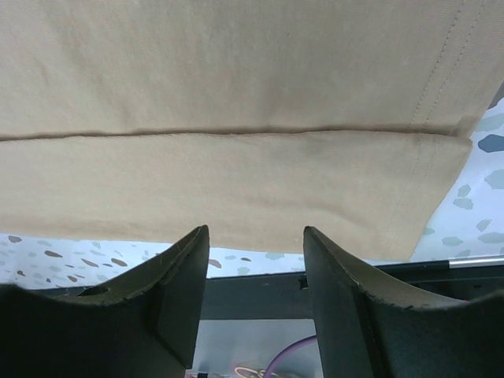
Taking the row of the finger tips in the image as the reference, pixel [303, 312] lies below it.
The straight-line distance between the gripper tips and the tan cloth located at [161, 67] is 9.1 cm.
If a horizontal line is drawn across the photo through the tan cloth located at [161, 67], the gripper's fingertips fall below it.
